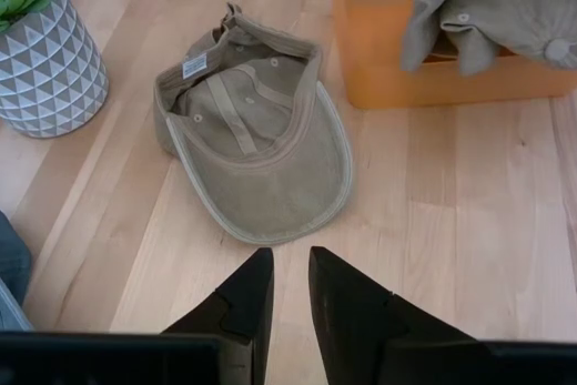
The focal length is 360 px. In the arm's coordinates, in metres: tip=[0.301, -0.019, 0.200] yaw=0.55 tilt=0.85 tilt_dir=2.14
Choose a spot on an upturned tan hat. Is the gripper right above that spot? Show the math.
Upturned tan hat: at (252, 139)
Going straight down, the gripper lands at: (269, 350)
Offset right in the image ≈ -0.012 m
Offset up in the image ≈ 0.204 m
Image right, in the arm's axes = (cos(yaw), sin(yaw)) = (cos(0.55), sin(0.55)) = (0.853, 0.523)
Image up, in the arm's axes = (-sin(yaw), cos(yaw)) = (-0.523, 0.853)
Move = offset right × image right + offset up × image up = -0.012 × (0.853, 0.523) + 0.204 × (-0.523, 0.853) = (-0.117, 0.168) m
New position = tip + move = (0.301, -0.019) + (-0.117, 0.168) = (0.184, 0.149) m
Length of the move = √((-0.117)² + 0.168²) = 0.205 m
Lined up (within 0.02 m)? 0.205 ≥ 0.02, so no
